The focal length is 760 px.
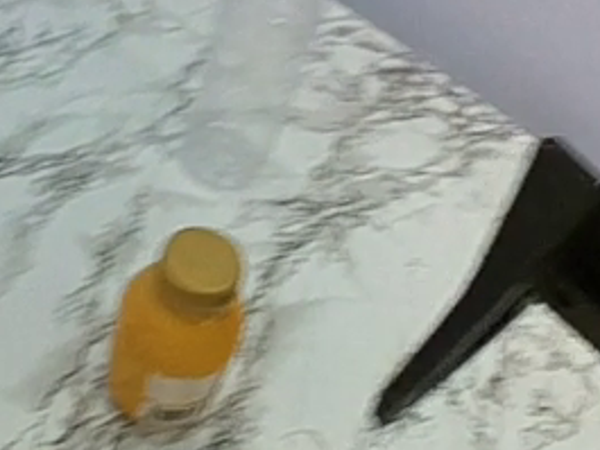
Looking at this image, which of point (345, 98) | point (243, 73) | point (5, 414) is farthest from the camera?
point (345, 98)

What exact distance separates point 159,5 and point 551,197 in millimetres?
576

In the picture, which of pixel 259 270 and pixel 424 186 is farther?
pixel 424 186

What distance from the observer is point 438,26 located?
0.80m

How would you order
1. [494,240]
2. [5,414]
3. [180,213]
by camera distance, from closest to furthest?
[494,240] → [5,414] → [180,213]

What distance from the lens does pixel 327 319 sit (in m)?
0.49

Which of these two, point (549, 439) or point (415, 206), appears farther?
point (415, 206)

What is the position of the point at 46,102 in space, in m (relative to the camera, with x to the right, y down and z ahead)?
(-0.189, -0.092, 0.547)

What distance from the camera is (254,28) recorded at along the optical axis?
1.489ft

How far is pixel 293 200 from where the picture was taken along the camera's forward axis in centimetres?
56.1

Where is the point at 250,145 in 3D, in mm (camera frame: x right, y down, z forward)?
(-34, -54, 522)

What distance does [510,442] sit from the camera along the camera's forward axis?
0.47 m

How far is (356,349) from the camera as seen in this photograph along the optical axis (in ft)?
1.59

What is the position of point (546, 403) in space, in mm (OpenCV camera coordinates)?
(173, 122, 504)

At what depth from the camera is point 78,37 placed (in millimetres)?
614

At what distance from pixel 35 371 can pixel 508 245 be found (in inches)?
12.08

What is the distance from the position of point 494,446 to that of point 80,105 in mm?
383

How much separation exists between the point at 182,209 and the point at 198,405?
17.1cm

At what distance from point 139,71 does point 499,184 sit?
323mm

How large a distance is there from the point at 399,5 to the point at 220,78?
1.309ft

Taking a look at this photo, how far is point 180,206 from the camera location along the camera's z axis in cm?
52.1

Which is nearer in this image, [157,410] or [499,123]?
[157,410]

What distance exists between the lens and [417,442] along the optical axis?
1.479 ft
